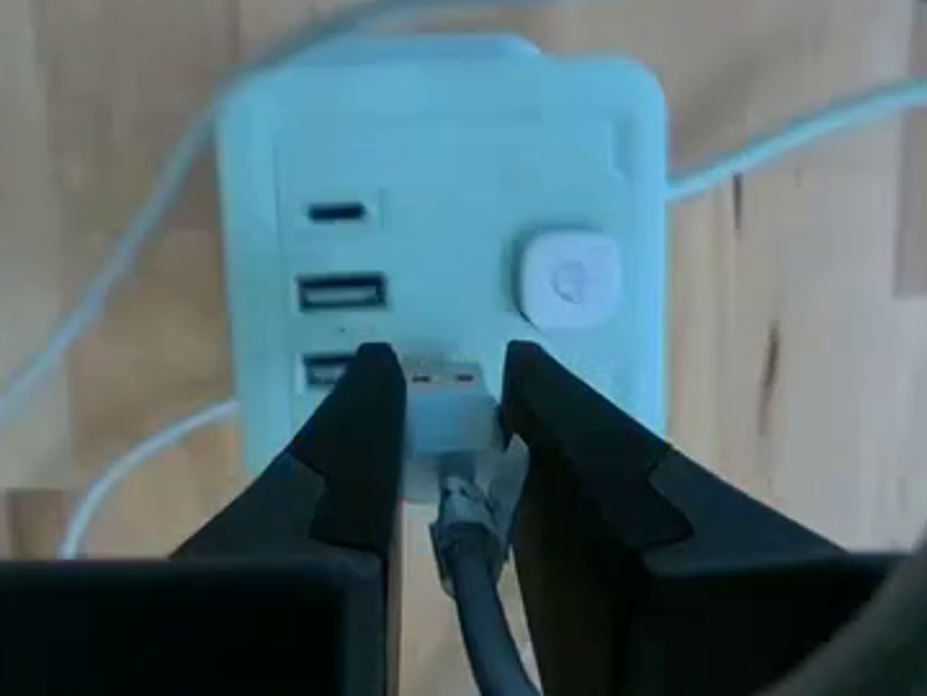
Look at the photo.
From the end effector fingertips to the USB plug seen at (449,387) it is 0.006 m.
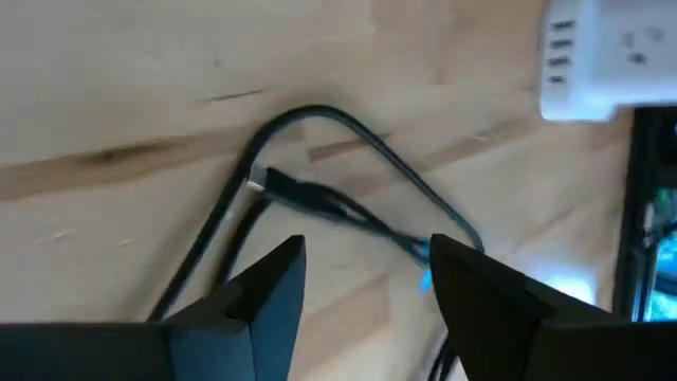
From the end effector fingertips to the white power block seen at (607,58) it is 0.210 m.
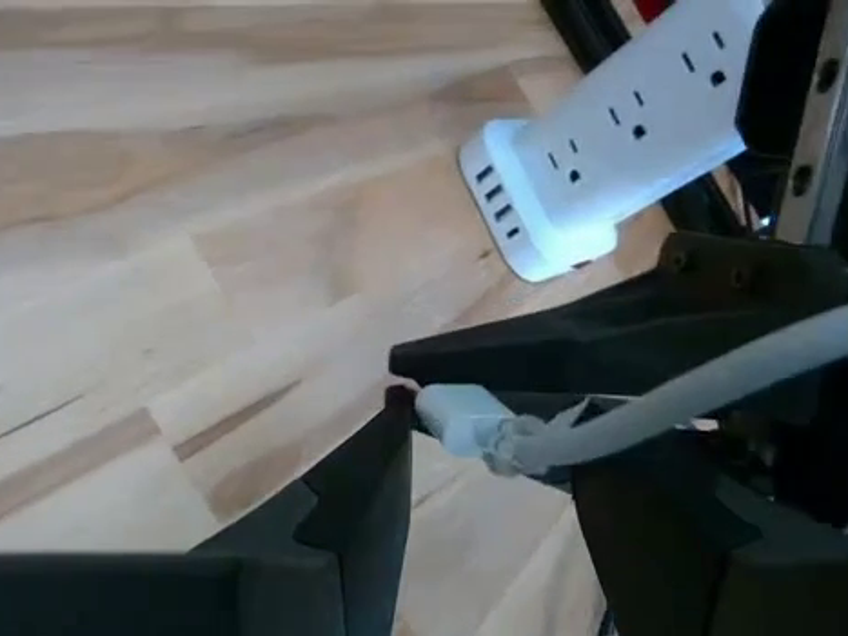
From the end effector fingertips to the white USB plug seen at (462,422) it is 0.012 m.
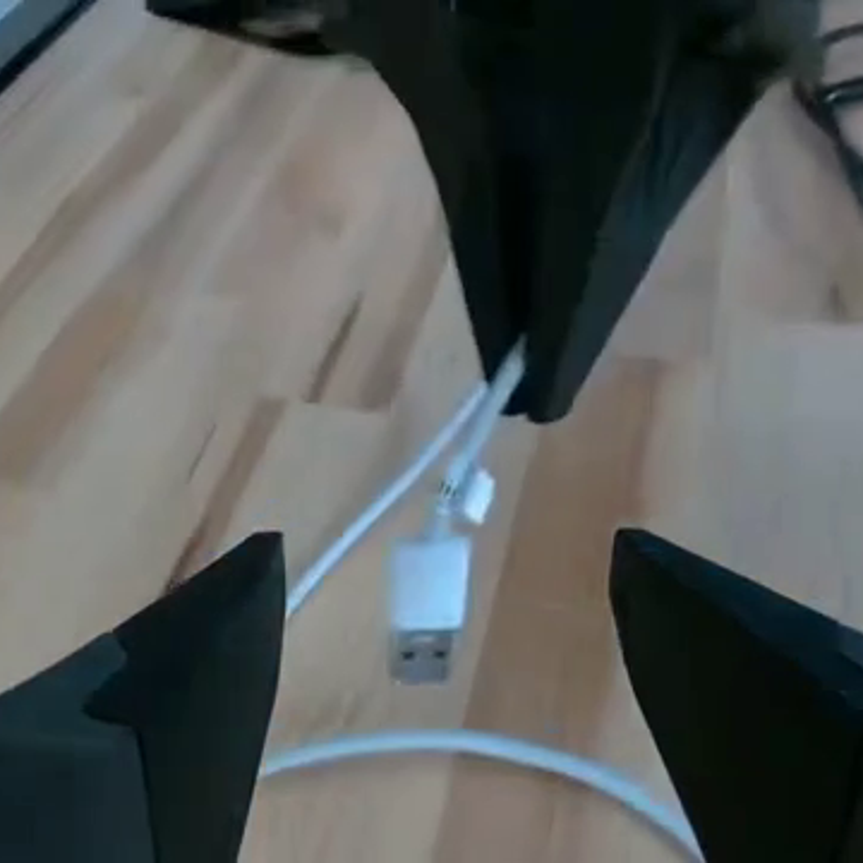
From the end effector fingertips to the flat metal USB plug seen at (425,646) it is 0.044 m.
